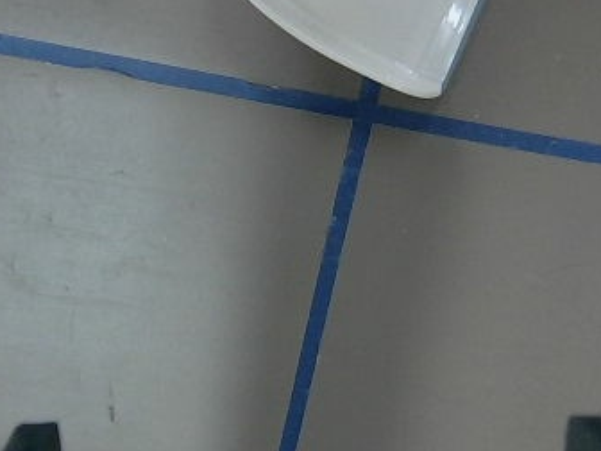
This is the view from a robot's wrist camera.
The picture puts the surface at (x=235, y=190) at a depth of 0.435m.
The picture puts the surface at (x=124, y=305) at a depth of 0.448m.
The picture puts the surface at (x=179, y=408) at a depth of 0.467m.
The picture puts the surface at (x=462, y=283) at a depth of 0.458m.
